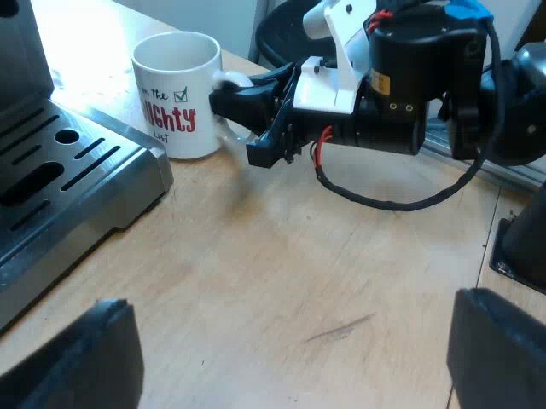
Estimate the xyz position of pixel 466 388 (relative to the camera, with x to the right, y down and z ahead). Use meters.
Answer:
(0.040, 0.037, 0.112)

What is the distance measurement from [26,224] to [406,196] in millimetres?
365

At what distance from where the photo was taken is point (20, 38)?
0.41 metres

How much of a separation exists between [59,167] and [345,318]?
258 millimetres

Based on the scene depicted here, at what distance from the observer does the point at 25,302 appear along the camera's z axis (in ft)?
1.15

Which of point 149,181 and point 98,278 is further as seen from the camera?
point 149,181

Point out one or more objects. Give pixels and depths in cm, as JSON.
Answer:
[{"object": "wooden table", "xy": [299, 273], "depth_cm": 45.0}, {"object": "metal rail", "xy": [491, 172], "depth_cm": 59.1}, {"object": "white mug", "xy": [175, 94], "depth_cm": 44.9}]

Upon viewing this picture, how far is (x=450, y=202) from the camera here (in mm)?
558

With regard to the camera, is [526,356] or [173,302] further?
[173,302]

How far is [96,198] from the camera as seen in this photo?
391 mm

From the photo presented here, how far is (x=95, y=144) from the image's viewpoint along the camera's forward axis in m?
0.43

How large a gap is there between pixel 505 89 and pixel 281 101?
6.56 inches

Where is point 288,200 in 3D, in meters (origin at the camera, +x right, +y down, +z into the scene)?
(0.009, -0.017, 0.511)

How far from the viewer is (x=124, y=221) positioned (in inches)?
16.83

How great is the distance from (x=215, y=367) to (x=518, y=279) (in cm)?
30.0

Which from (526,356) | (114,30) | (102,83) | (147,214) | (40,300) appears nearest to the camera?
(526,356)

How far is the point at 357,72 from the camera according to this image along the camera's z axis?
38.7 centimetres

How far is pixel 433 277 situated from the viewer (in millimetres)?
477
